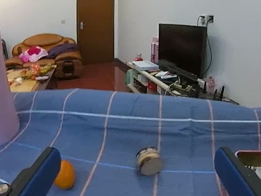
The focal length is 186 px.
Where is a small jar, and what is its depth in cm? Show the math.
Location: (148, 160)
Opposite edges: (136, 165), (161, 158)
Span in pixels = √((161 − 136)² + (165 − 158)²) = 26 px
True span ≈ 3.4 cm
Distance = focal length × true span / span in pixels = 186 × 3.4 / 26 = 24.3 cm
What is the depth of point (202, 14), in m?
1.56
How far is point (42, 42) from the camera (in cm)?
330.8
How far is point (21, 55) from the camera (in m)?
2.85
